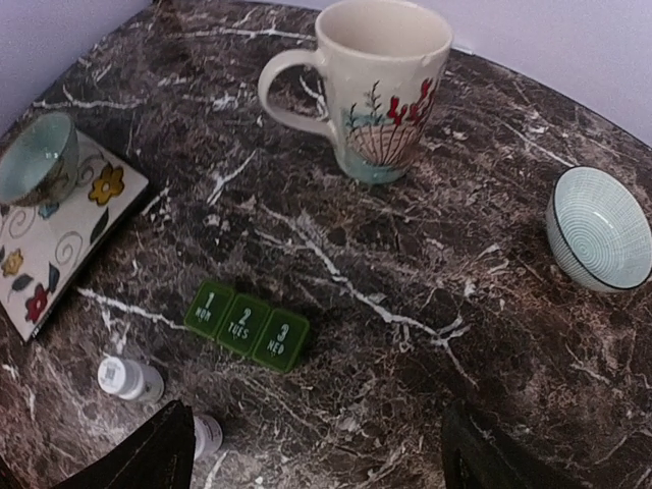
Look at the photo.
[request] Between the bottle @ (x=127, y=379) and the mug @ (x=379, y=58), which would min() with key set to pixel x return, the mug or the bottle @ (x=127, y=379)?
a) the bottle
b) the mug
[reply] a) the bottle
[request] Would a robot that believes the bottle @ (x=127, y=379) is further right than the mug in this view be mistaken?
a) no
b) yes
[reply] b) yes
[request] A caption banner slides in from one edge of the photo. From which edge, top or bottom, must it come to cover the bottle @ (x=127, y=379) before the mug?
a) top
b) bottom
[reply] b) bottom
